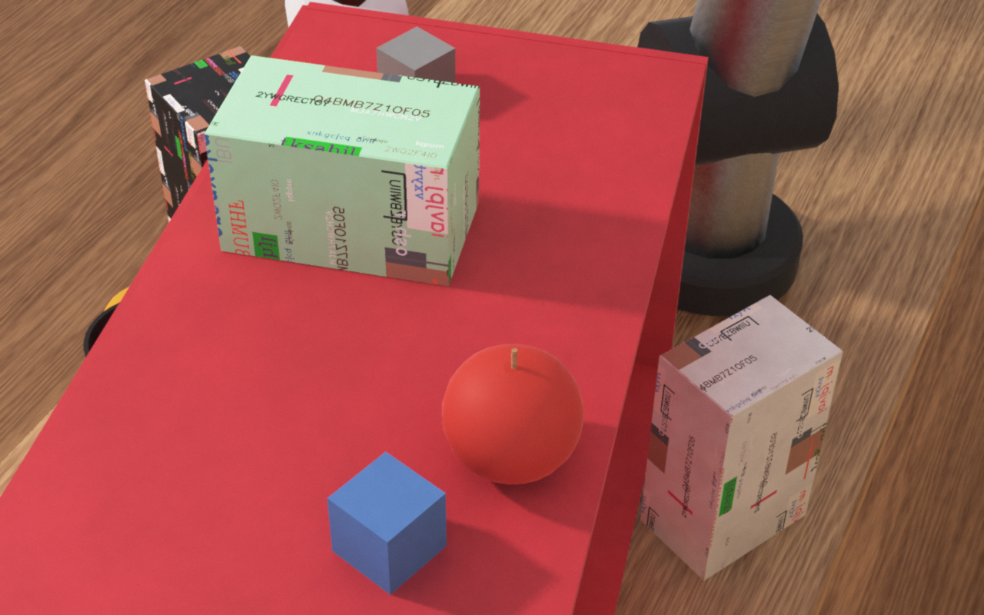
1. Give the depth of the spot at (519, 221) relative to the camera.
32.4 inches
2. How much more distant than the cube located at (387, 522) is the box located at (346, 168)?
4.6 inches
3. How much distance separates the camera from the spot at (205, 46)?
111.9 inches
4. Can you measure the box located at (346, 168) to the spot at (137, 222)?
70.7 inches
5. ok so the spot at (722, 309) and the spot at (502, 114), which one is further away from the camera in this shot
the spot at (722, 309)
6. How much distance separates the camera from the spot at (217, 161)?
29.9 inches
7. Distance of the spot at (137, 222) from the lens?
97.3 inches
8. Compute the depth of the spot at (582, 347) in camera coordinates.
29.6 inches
